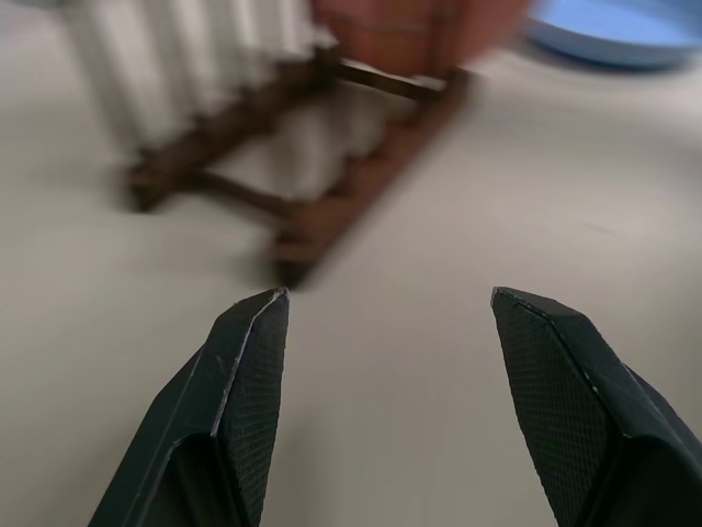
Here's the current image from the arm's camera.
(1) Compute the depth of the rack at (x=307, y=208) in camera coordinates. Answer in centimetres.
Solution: 19.8 cm
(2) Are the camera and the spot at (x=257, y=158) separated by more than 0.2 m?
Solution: yep
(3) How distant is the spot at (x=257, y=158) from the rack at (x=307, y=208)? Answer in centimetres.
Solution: 7.9 cm
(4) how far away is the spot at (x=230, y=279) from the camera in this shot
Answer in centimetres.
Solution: 19.3 cm
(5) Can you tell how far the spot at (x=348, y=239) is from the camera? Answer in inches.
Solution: 8.4 in
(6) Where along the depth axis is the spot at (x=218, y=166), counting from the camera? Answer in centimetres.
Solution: 24.7 cm
